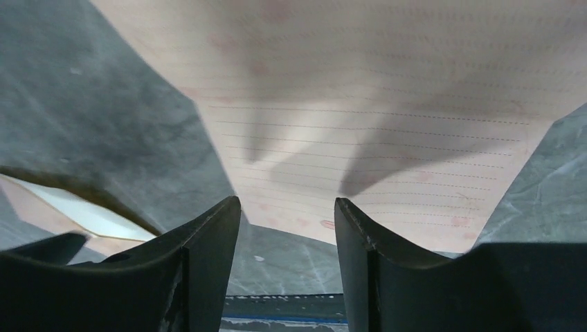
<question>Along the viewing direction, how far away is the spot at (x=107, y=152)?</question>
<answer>roughly 18.8 centimeters</answer>
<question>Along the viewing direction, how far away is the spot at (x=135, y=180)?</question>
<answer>roughly 20.6 centimeters</answer>
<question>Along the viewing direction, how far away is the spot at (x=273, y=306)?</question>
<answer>roughly 34.6 centimeters</answer>
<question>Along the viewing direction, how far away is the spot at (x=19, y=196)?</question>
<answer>roughly 28.1 centimeters</answer>
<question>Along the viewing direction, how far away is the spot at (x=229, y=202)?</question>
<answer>roughly 13.5 centimeters</answer>
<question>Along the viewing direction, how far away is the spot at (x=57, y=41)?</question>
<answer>roughly 13.2 centimeters</answer>
